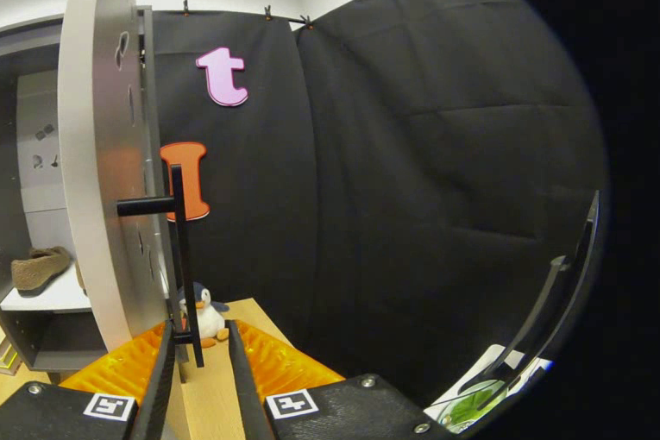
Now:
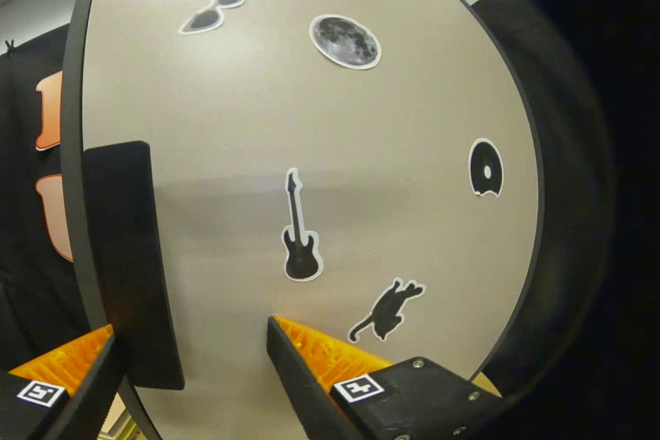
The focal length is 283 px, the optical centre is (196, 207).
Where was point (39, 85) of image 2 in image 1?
out of view
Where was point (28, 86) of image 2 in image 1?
out of view
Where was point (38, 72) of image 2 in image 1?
out of view
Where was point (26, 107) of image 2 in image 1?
out of view
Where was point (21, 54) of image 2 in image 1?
out of view
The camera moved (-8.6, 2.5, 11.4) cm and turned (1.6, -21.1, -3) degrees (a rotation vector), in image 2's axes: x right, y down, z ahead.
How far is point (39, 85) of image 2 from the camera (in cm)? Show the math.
Same point in image 1: out of view, so can't triangulate
Estimated depth ~ 64.9 cm
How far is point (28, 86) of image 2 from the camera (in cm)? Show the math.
Same point in image 1: out of view, so can't triangulate
Estimated depth ~ 65.7 cm
